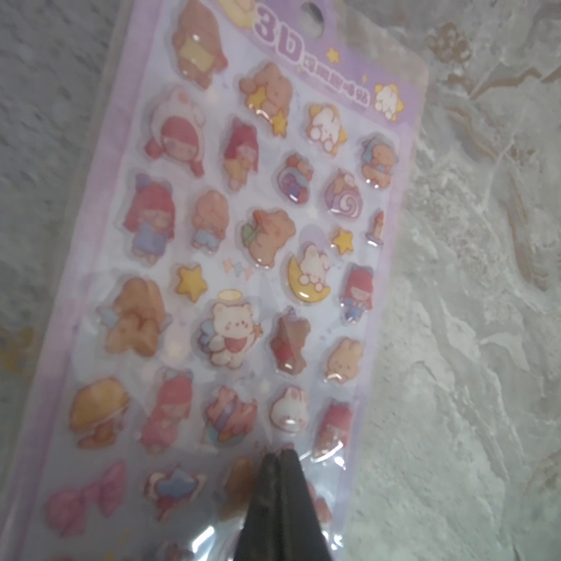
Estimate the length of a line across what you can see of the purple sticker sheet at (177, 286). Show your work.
Actual size ≈ 9.6 cm
Opposite edges: (65, 266), (379, 323)
Size in pixels = √((379 - 65)² + (323 - 266)²) = 319 px
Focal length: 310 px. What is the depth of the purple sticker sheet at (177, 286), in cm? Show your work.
Distance = focal length · actual size / size in pixels = 310 · 9.6 / 319 = 9.3 cm
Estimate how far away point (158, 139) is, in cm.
8.2
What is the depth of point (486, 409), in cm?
13.7
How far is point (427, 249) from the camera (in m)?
0.12
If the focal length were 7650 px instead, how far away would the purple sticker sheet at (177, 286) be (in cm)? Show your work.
Distance = focal length · actual size / size in pixels = 7650 · 9.6 / 319 = 230.2 cm
